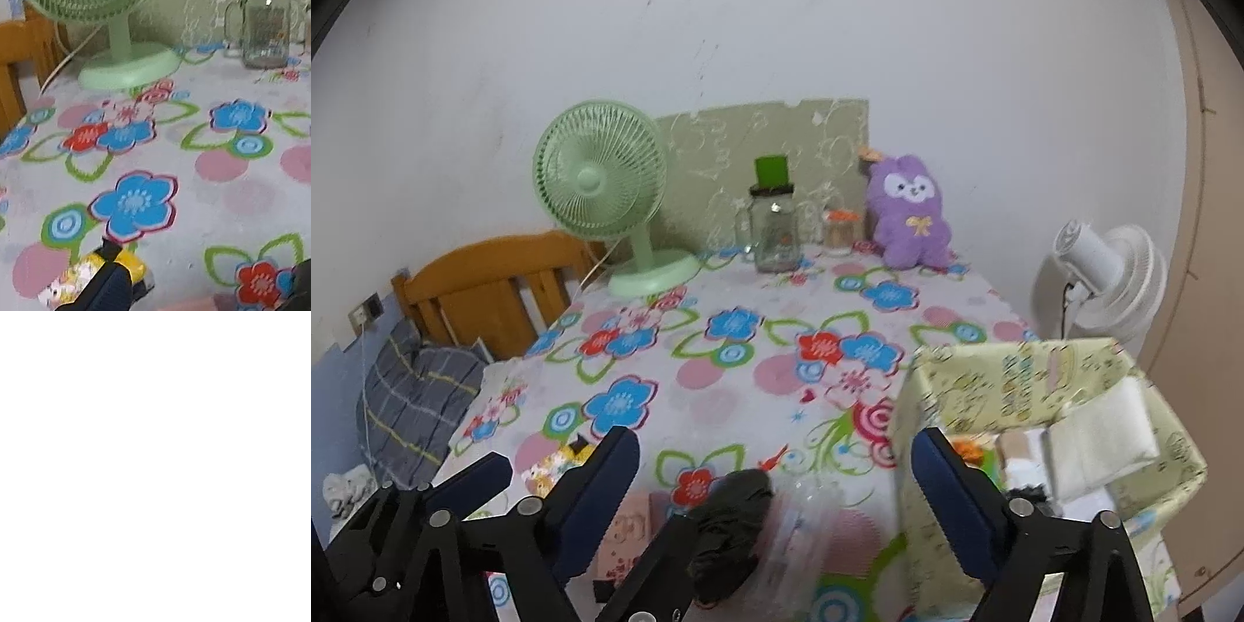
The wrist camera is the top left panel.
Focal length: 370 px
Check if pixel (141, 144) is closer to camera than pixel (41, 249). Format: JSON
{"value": false}
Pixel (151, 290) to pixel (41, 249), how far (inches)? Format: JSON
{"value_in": 4.5}
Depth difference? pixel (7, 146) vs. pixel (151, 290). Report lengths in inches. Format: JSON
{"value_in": 8.5}
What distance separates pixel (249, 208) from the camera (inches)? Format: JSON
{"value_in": 12.1}
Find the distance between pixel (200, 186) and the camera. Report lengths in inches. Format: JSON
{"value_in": 13.5}
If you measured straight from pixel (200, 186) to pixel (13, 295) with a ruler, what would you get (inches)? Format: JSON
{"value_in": 7.8}
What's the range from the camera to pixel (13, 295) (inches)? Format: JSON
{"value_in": 10.7}
